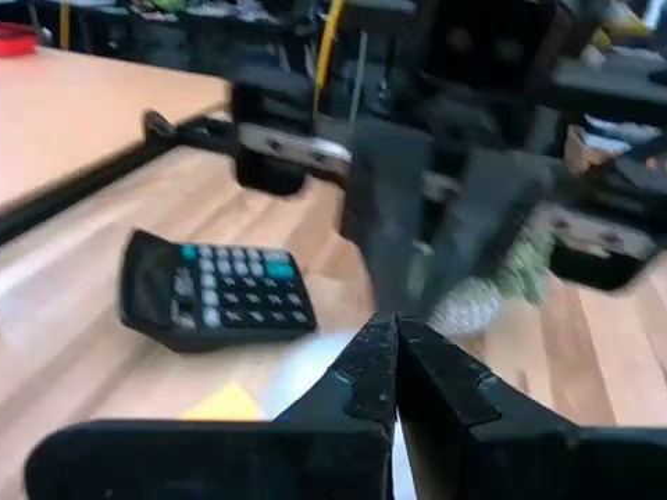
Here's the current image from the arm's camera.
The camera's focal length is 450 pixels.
Of point 149,175 and point 3,302, the one nearer the lens is point 3,302.
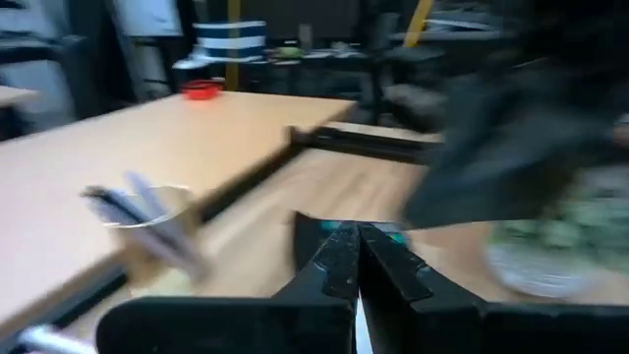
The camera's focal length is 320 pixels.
Of point 84,291 and point 67,200, the one nearer the lens is point 84,291.
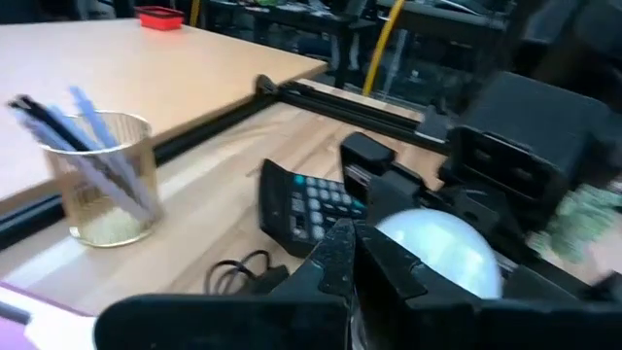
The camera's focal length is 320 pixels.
Of point 95,266 and point 340,261, the one nearer the lens is point 340,261.
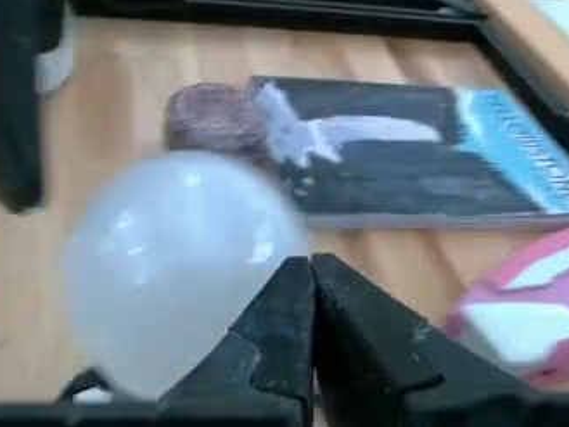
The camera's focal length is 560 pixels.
Of point 161,66 and point 519,208, the one nearer the lens is point 519,208.
